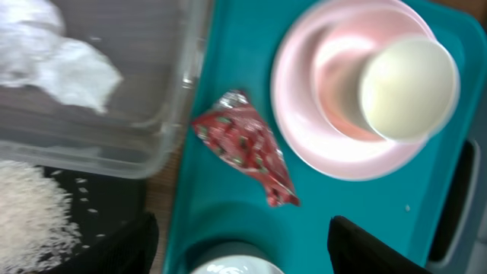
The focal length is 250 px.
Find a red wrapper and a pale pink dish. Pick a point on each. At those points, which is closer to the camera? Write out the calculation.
Red wrapper: at (232, 129), depth ≈ 23.2 cm
Pale pink dish: at (352, 160), depth ≈ 26.8 cm
Depths: 23.2 < 26.8
Answer: red wrapper
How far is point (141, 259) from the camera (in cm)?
8.7
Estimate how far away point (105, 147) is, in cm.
24.3
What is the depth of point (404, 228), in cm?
30.4
